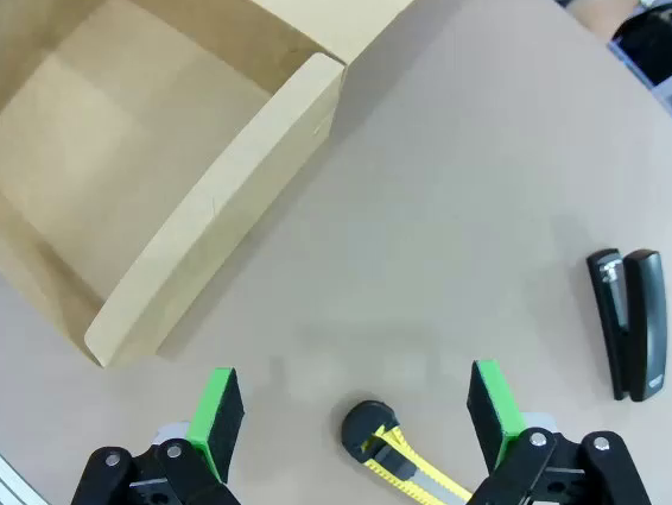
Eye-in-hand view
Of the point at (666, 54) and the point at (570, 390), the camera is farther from the point at (666, 54).
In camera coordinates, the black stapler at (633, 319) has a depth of 0.251 meters.
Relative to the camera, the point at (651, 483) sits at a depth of 0.273 meters.
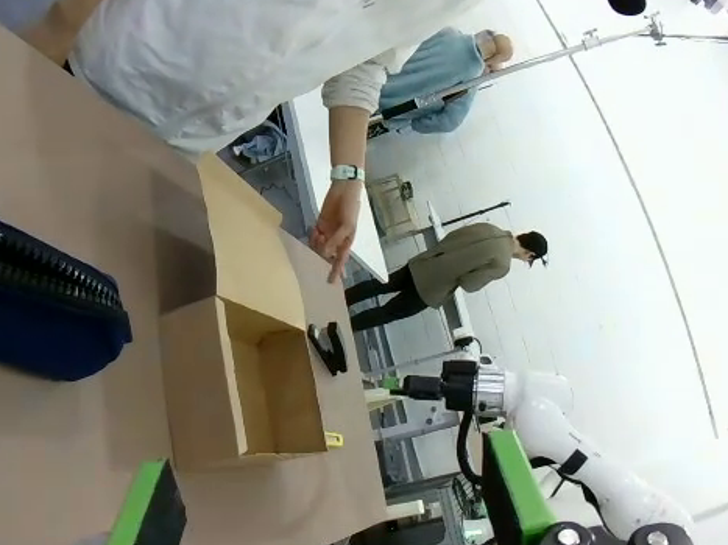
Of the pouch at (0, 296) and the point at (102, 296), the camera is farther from the point at (102, 296).
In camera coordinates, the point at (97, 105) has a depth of 0.622 meters.
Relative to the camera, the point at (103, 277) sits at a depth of 0.424 meters.
